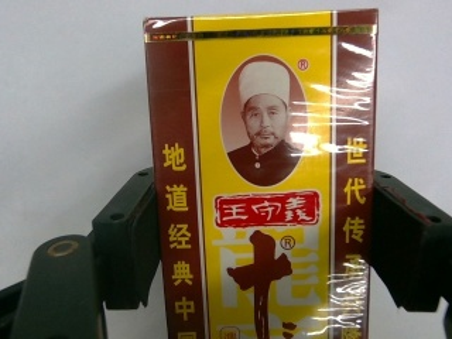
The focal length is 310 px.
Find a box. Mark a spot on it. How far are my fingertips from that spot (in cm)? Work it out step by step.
Where the fingertips would meet: at (257, 190), depth ≈ 11.4 cm
Box: at (262, 78), depth ≈ 7.1 cm
Forward = object depth − fingertip depth = 7.1 − 11.4 = -4.3 cm
Right of the fingertips ≈ -0.3 cm
Down from the fingertips ≈ -2.9 cm
Straight-line distance = √(forward² + right² + down²) = √((-4.3)² + (-0.3)² + (-2.9)²) = 5.2 cm
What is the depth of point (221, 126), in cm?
7.3
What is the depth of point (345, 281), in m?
0.081
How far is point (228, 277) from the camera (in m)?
0.079
